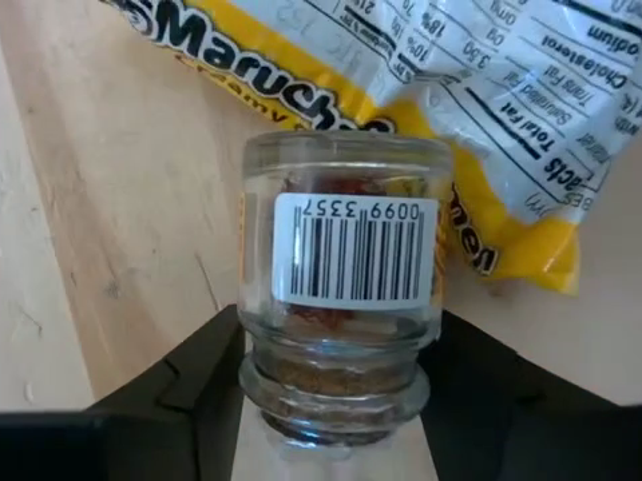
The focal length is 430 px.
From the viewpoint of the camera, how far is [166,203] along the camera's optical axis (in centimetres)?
10.8

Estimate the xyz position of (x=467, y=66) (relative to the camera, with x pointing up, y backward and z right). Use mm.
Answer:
(29, -75, 24)

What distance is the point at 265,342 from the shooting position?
78 millimetres

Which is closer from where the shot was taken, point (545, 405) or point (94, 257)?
point (545, 405)

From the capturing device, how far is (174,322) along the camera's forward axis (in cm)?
11.1

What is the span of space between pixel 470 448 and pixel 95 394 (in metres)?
0.092

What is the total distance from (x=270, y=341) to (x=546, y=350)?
88 millimetres

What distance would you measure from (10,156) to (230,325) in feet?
0.236

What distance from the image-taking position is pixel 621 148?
0.081 m

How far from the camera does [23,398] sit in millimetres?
107

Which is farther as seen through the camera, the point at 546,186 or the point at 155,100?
the point at 155,100

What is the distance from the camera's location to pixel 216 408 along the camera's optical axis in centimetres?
7.2

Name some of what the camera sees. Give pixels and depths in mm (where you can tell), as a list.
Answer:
- small glass jar (340, 267)
- yellow noodle packet (494, 108): 77 mm

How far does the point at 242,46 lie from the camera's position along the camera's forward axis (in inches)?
3.09

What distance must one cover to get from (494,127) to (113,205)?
88mm

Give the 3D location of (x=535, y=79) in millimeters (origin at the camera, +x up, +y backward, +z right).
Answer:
(27, -75, 36)

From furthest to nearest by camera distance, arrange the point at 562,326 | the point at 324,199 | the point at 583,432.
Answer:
the point at 562,326 → the point at 324,199 → the point at 583,432

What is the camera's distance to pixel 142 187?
107mm
